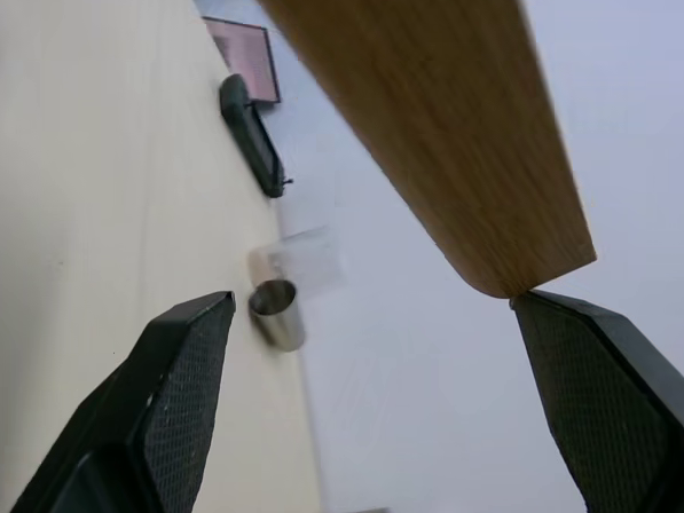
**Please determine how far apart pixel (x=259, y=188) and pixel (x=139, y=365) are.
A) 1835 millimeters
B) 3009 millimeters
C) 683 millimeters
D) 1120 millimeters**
C)

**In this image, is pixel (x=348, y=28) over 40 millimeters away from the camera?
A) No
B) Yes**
B)

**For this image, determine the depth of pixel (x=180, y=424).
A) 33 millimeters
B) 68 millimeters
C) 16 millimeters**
B)

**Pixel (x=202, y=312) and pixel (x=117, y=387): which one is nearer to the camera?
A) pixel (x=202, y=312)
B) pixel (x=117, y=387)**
B)

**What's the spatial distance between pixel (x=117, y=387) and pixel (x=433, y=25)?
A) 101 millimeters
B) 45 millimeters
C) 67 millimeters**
C)

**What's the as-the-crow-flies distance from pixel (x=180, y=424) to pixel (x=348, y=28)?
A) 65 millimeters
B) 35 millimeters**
A)

